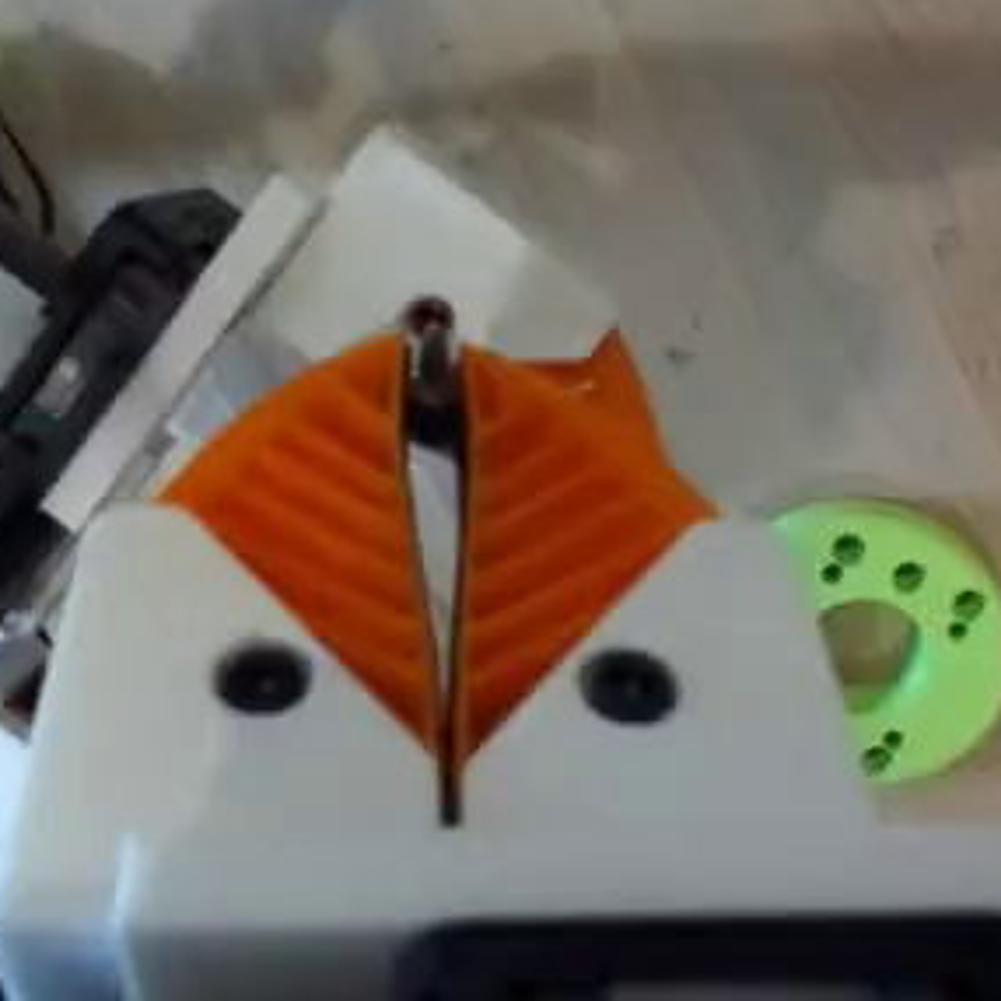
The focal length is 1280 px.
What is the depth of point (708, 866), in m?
0.094
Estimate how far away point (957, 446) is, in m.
0.383
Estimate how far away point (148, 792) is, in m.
0.106
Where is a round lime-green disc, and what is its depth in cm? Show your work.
Position in the image: (890, 558)
Edges: (866, 503), (961, 755)
Size in the image = √((961 − 866)² + (755 − 503)²) = 269 px
Physical size ≈ 8.2 cm
Distance from the camera = focal length × physical size ÷ size in the image = 1280 × 8.2 ÷ 269 = 39.0 cm
